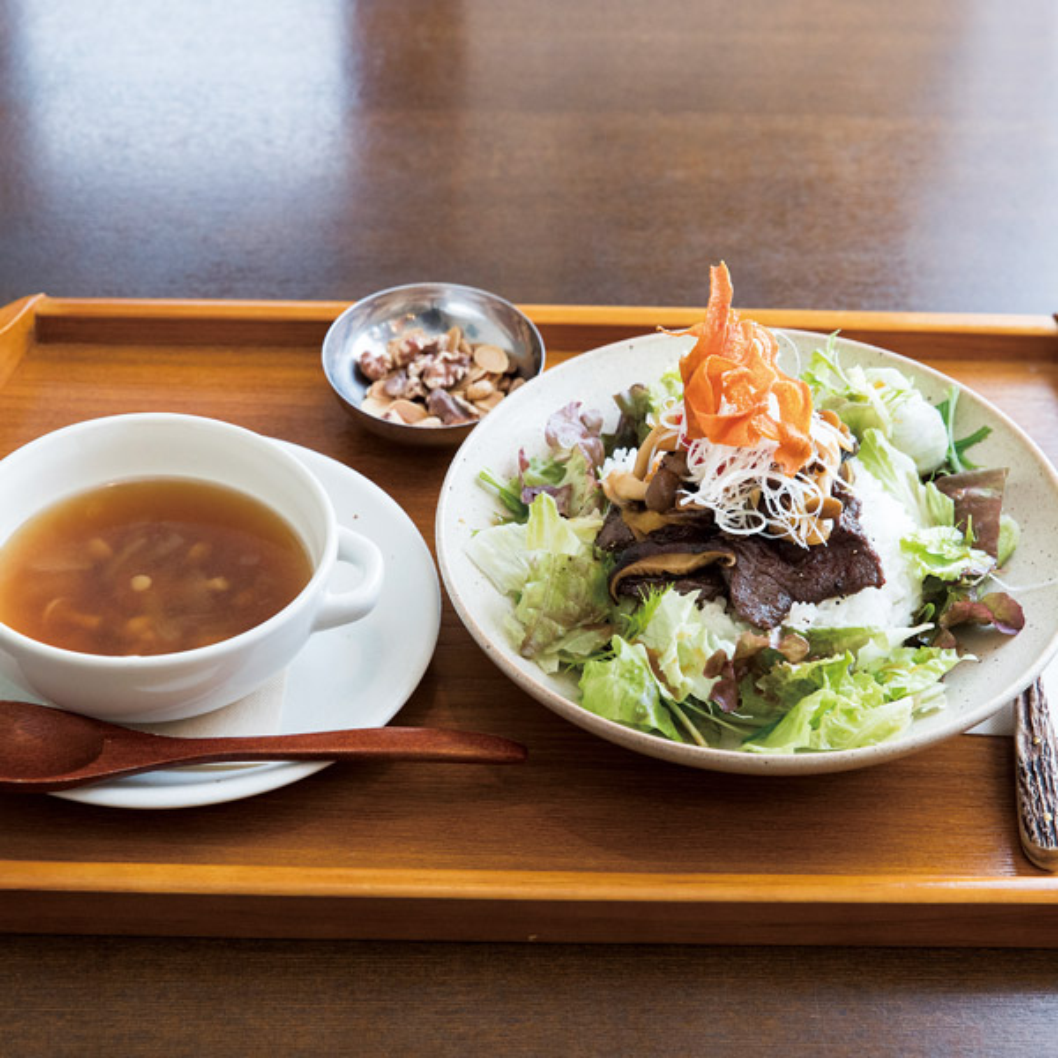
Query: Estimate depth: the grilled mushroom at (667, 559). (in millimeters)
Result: 627 mm
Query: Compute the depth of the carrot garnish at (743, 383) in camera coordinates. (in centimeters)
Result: 62.2 cm
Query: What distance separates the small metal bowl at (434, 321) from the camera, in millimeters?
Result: 804 mm
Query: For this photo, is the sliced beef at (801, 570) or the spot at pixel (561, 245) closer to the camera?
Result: The sliced beef at (801, 570)
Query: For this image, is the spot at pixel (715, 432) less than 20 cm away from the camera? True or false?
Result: False
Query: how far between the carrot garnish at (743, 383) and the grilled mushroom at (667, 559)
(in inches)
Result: 2.6 in
